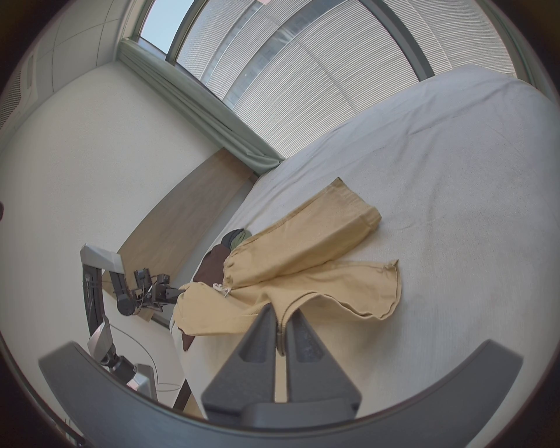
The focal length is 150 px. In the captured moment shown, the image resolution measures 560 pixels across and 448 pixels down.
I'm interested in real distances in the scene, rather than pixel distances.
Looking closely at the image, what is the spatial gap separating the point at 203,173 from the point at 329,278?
1.256m

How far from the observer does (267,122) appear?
1.122 meters

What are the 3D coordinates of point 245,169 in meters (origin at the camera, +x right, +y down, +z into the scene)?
(-0.331, -0.535, 1.421)

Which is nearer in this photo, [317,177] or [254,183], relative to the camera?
[317,177]

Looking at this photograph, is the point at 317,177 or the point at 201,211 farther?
the point at 201,211

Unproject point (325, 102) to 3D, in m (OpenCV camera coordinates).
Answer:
(0.337, -0.876, 0.887)

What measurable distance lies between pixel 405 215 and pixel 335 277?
14.9 cm

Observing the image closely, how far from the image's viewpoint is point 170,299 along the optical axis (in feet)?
1.117

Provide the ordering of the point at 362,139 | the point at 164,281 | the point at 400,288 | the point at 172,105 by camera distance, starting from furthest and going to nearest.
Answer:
1. the point at 172,105
2. the point at 362,139
3. the point at 164,281
4. the point at 400,288

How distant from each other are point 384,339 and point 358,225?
0.536 ft

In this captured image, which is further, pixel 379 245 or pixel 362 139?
pixel 362 139

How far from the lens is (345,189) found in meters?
0.345

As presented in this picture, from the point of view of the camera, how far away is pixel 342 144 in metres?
0.586

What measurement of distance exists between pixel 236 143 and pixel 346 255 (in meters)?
1.307

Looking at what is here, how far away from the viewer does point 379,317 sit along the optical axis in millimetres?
136

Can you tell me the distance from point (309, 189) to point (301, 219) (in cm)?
16.1

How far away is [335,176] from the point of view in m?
0.445

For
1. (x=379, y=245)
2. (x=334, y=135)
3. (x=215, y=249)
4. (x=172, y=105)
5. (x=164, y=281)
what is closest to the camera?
(x=379, y=245)

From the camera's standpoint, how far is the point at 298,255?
0.886 feet

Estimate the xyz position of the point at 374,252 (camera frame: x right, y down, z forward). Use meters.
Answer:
(0.144, 0.043, 0.205)

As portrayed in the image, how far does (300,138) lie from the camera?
115.2 centimetres

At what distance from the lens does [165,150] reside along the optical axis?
984mm

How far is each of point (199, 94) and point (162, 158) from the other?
2.047 feet
